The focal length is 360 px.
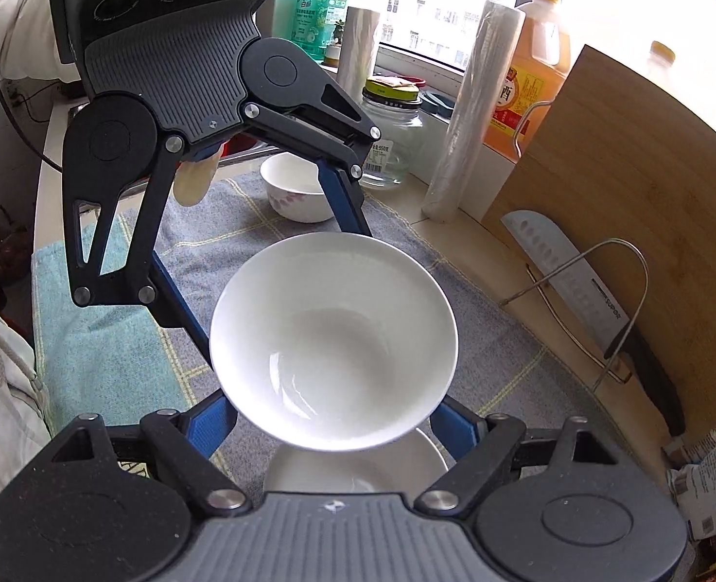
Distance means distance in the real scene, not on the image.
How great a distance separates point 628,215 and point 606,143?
0.241ft

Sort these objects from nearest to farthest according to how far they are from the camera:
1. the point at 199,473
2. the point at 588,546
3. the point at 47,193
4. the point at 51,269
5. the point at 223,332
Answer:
the point at 588,546 → the point at 199,473 → the point at 223,332 → the point at 51,269 → the point at 47,193

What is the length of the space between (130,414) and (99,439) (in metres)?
0.201

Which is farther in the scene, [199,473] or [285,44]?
[285,44]

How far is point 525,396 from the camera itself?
0.302 metres

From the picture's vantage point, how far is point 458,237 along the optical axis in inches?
18.06

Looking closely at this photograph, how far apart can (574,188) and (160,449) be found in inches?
15.08

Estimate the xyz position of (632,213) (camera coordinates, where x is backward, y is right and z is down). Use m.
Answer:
(-0.268, 0.264, -0.078)

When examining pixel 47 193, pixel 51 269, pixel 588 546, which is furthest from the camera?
pixel 47 193

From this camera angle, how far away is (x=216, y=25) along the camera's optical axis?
0.398ft

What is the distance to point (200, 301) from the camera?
0.309m

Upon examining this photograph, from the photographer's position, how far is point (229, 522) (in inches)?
1.81

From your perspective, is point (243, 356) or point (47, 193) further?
point (47, 193)

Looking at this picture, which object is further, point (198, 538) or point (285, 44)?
point (285, 44)

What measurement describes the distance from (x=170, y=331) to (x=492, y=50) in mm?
426

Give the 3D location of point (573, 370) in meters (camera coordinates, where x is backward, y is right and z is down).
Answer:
(-0.331, 0.232, 0.081)

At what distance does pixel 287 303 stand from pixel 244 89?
102 mm

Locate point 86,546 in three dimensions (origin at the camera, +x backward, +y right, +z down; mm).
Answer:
(-32, -39, 37)

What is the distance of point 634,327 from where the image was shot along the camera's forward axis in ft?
0.881

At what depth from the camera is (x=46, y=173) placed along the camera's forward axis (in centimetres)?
44.7

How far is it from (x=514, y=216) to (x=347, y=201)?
0.249m

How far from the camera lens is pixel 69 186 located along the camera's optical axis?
101mm

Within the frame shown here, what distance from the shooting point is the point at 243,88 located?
13.8 cm
